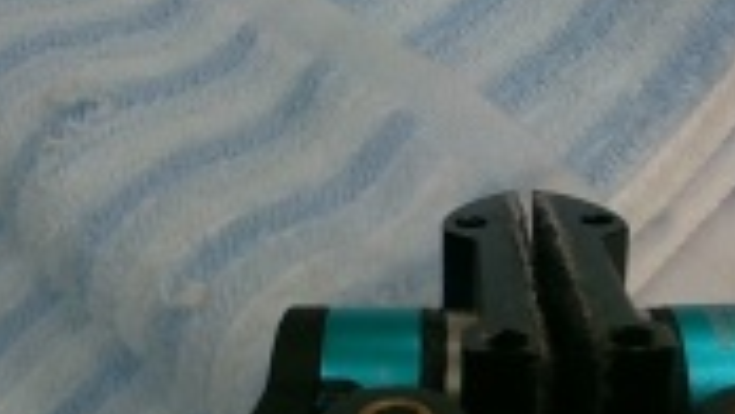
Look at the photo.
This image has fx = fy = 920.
For this photo, is pixel <711, 154> or pixel <580, 331> closer to the camera?
Answer:
Closer: pixel <580, 331>
What is the depth value of pixel <563, 272>? Round it.
Answer:
Approximately 4 inches.
Of pixel <340, 82> and pixel <618, 306>, which lies nearer to the camera?
Answer:
That's pixel <618, 306>.
